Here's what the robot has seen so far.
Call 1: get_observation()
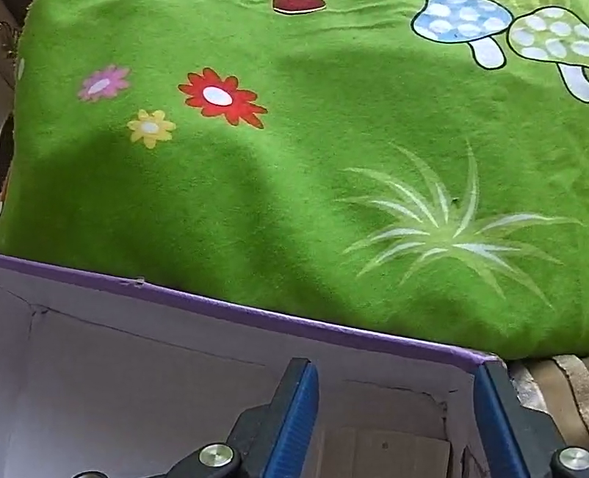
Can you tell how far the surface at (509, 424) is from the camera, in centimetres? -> 7.8 centimeters
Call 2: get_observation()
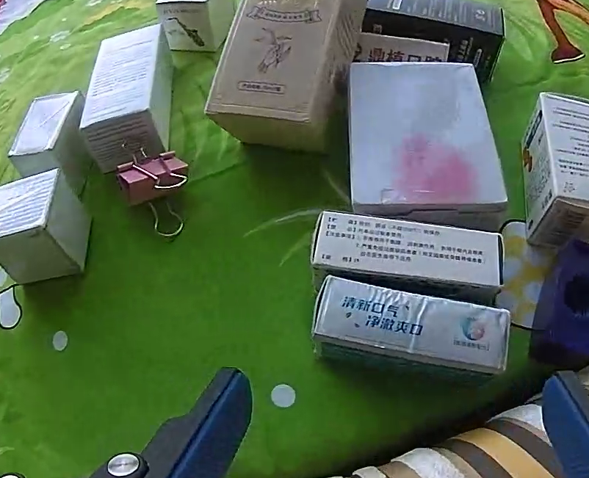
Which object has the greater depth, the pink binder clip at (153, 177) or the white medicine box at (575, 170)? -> the pink binder clip
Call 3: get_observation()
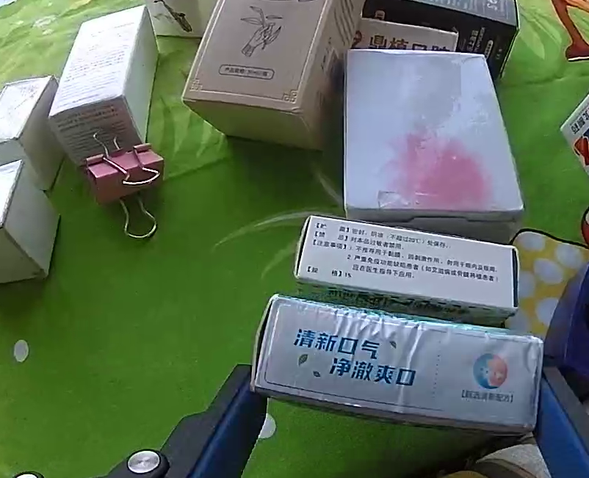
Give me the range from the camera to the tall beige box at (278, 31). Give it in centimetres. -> 16.4 centimeters
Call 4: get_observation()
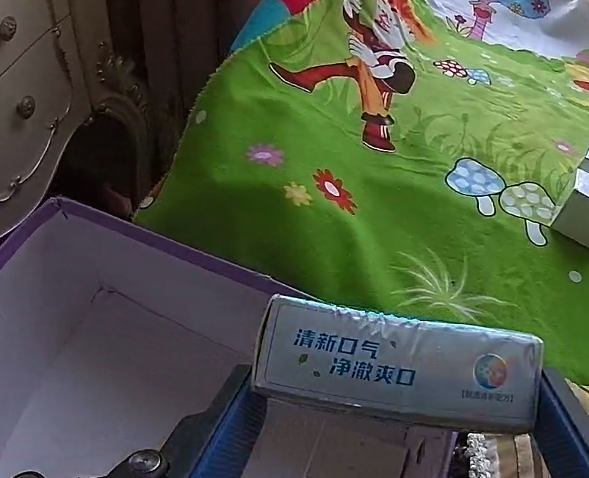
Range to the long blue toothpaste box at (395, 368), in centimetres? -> 10.1 centimeters
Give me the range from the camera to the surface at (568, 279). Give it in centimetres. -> 26.8 centimeters
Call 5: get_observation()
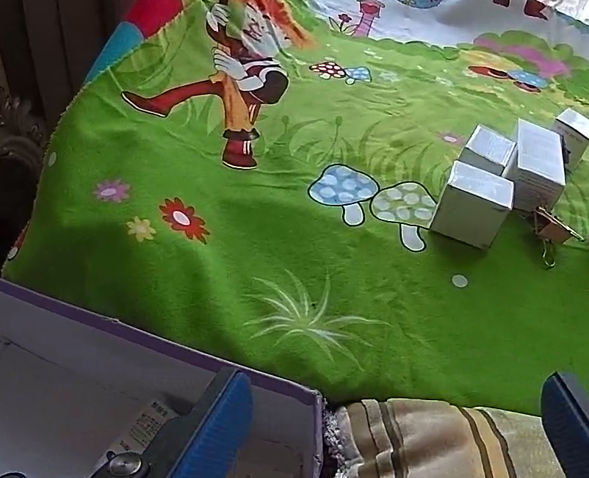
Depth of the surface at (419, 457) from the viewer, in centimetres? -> 17.2 centimeters
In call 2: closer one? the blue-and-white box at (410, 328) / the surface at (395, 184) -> the blue-and-white box at (410, 328)
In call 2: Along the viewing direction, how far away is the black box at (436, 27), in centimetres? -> 22.9 centimeters
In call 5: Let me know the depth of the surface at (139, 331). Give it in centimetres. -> 23.2 centimeters
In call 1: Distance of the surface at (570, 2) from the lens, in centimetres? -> 18.1 centimeters
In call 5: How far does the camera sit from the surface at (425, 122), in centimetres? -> 39.0 centimeters
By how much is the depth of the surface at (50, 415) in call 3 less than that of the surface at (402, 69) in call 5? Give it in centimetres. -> 30.7 centimeters
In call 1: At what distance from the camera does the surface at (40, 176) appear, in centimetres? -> 16.4 centimeters
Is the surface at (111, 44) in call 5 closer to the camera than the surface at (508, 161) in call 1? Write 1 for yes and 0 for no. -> 0
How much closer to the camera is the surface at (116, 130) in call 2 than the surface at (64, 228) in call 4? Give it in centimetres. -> 9.5 centimeters
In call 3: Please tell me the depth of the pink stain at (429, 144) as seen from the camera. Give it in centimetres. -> 16.3 centimeters
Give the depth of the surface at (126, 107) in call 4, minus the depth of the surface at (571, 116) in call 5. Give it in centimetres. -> 32.9 centimeters
